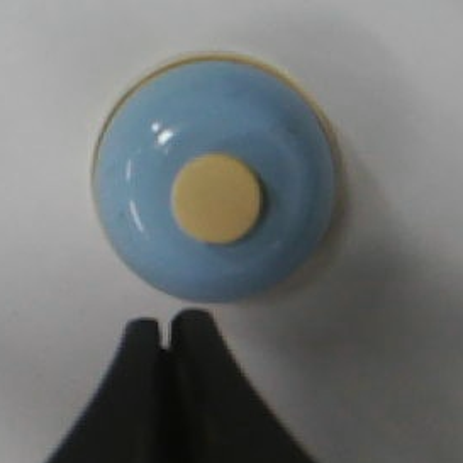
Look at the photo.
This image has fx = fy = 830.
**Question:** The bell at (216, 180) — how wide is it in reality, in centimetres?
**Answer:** Just about 5.9 cm.

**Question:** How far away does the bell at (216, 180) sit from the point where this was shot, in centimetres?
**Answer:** Roughly 18.4 cm from the viewpoint.

